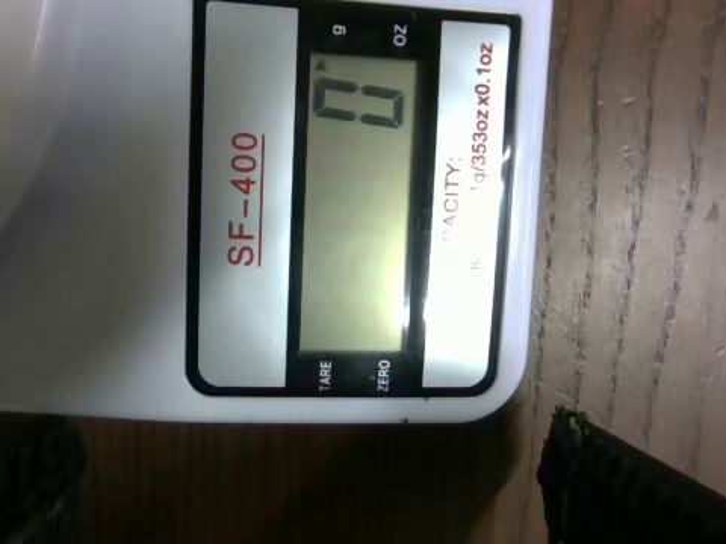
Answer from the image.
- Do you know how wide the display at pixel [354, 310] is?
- 1.9 cm.
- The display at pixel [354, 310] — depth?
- 8.8 cm.
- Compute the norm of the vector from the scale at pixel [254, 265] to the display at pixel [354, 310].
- 2.0 cm.
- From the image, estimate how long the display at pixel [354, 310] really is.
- 5.1 cm.
